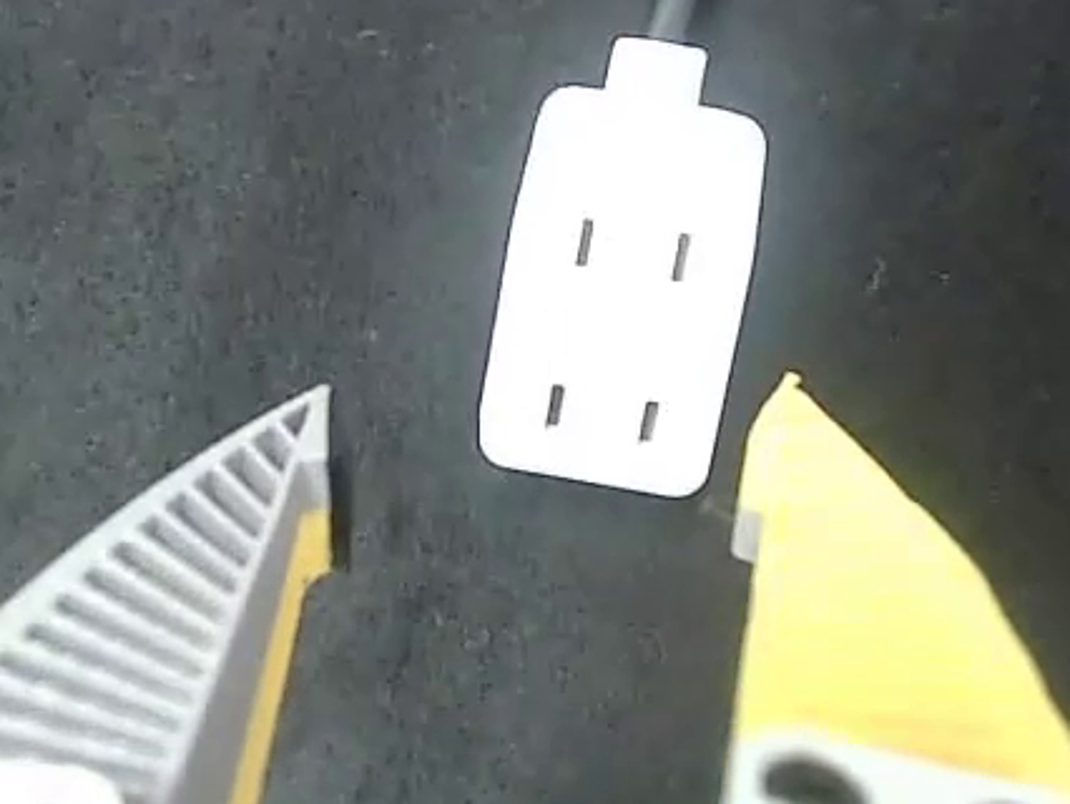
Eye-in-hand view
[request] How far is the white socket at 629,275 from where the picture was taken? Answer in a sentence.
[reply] I'd estimate 14 centimeters.
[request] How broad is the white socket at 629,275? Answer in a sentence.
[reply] My estimate is 3 centimeters.
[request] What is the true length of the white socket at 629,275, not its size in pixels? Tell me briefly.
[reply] Roughly 6 centimeters at its longest.
